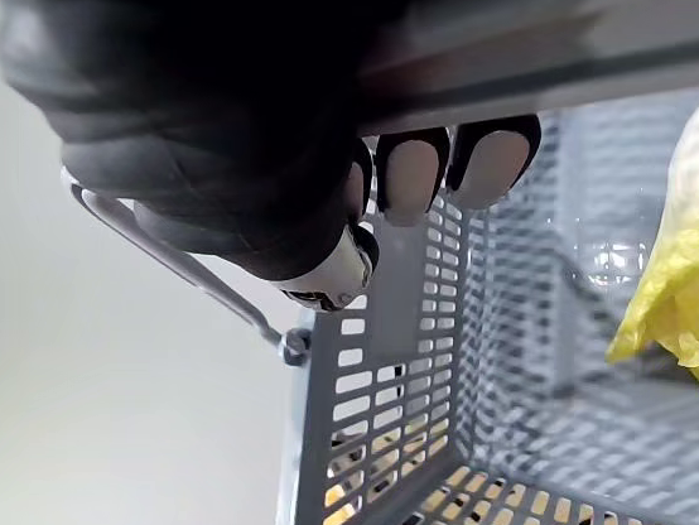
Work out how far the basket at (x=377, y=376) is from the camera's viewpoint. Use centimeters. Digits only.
22.7
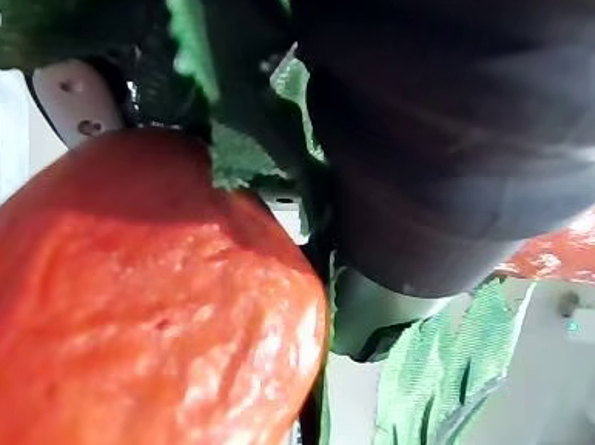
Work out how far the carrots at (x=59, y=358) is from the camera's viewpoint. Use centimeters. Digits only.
6.8
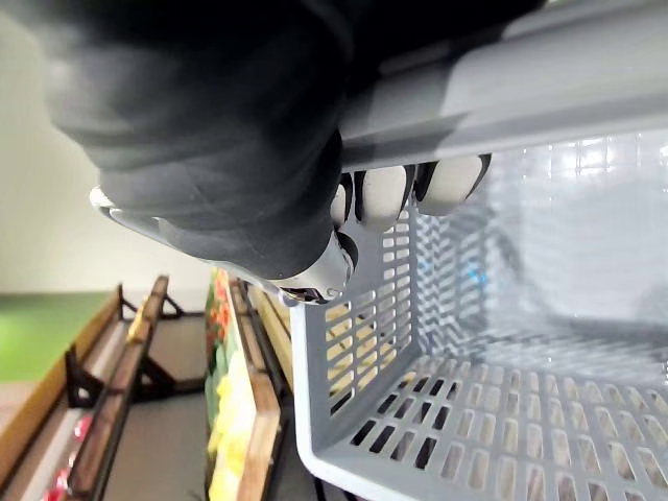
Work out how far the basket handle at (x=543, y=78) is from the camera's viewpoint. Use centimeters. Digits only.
5.0
